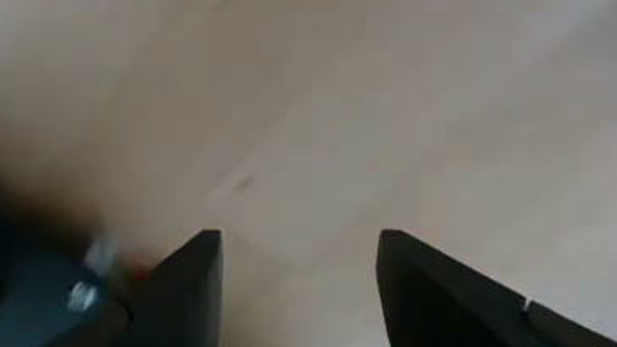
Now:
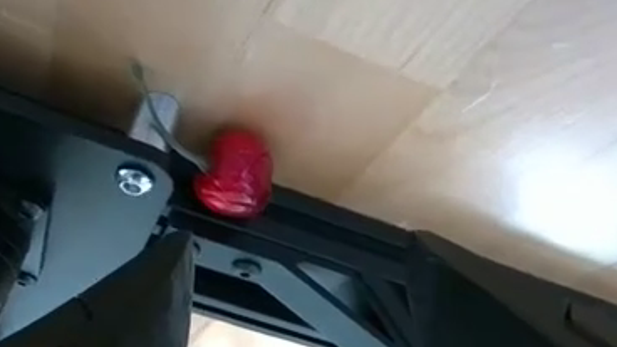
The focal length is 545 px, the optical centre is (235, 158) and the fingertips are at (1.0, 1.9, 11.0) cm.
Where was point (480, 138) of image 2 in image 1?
[310, 307]
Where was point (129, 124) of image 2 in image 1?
[83, 255]
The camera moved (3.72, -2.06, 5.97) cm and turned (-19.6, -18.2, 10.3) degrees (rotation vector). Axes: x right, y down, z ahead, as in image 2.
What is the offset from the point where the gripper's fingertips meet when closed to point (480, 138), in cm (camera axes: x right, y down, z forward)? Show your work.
Match in image 1: (310, 307)
Lens distortion: small
Corrected for the turn = (310, 307) rotated by (19.6, 18.2, -10.3) degrees = (508, 88)
Parallax in y = 88 - 138 = -50 px
Pixels from centre = 88 - 158 = -70 px
Depth = (focal length × move down - pixels from centre × move ahead) / parallax = (545 × (-2.06) - (-70) × 5.97) / (-50) = (-1122.7 - (-417.9)) / (-50) = -704.8 / (-50) = 14.1 cm
Right of the camera = (x - centre x) × depth / focal length = (480 - 235) × 14.1 / 545 = 6.3 cm
Down from the camera = (y - centre y) × depth / focal length = (138 - 158) × 14.1 / 545 = -0.5 cm
From the fingertips = (right, down, depth) - fingertips = (6.3, -0.5, 14.1) - (1.0, 1.9, 11.0) = (5.3, -2.4, 3.1) cm
Between the fingers? no
